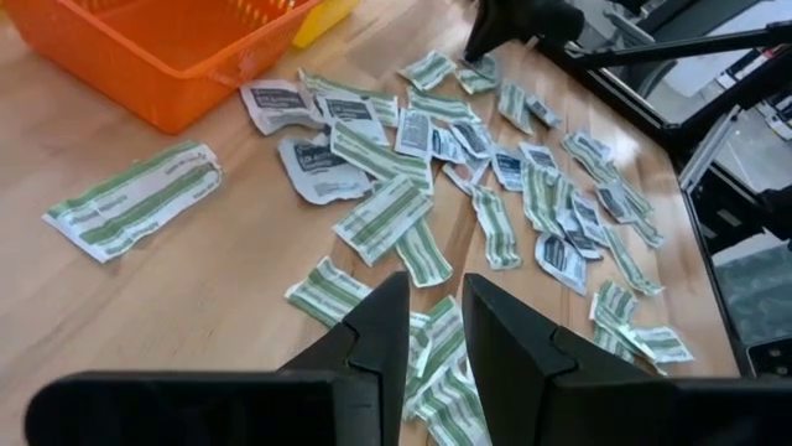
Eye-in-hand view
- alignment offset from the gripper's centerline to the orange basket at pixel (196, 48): Left: 153 mm and up: 77 mm.
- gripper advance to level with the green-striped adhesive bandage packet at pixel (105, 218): 84 mm.
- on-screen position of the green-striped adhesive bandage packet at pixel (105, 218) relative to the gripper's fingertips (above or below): Above.
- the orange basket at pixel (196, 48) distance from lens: 279 mm.
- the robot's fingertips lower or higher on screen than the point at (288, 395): Higher.
